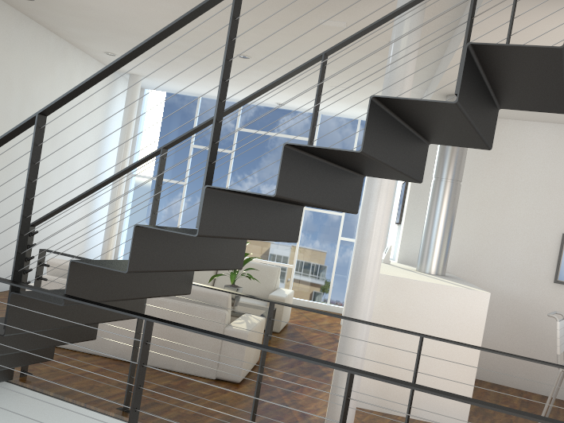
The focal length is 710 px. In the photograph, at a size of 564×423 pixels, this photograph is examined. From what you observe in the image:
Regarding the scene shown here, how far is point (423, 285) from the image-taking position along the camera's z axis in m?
4.35

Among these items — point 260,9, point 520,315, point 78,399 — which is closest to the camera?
point 78,399

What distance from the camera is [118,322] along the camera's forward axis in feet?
14.7

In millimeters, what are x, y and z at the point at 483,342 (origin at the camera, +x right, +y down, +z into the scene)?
(1690, 1103, 6014)

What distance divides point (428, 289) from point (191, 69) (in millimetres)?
3888

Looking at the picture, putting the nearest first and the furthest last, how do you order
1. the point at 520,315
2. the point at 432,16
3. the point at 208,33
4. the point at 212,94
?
1. the point at 432,16
2. the point at 208,33
3. the point at 520,315
4. the point at 212,94

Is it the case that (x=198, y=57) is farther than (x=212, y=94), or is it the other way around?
(x=212, y=94)

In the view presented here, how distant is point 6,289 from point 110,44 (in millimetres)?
2457

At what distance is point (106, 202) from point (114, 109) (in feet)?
3.70

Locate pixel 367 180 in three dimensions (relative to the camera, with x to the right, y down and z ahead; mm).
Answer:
(449, -164, 3738)

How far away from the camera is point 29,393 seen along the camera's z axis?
3.62 metres

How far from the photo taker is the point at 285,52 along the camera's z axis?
576 centimetres

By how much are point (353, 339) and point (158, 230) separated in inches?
61.2

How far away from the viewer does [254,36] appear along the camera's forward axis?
5417 millimetres

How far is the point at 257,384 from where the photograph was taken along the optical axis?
127 inches

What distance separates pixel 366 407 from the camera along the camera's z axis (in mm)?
4371

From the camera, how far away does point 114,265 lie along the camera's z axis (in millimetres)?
2480

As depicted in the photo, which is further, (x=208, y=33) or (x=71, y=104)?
(x=71, y=104)

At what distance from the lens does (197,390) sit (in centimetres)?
412

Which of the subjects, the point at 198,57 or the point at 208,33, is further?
the point at 198,57

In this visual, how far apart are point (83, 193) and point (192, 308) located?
1243mm

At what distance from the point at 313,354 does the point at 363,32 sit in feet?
11.2

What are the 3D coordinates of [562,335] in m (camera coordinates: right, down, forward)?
(1.80, 0.80, 4.62)
